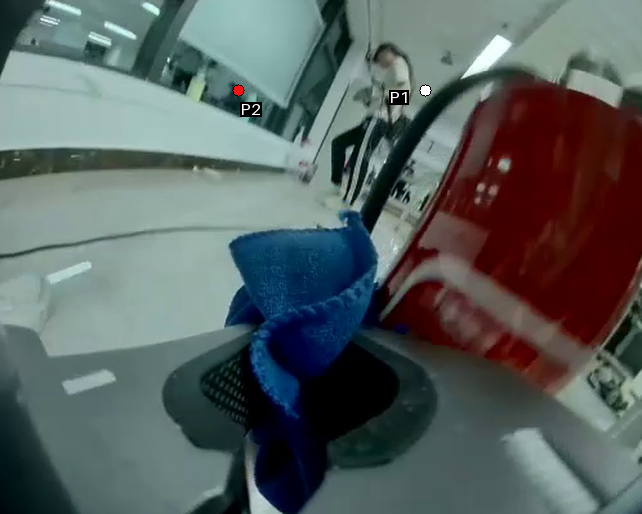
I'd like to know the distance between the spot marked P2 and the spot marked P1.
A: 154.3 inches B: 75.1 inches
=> A
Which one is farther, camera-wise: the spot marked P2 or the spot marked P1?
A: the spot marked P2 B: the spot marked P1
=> B
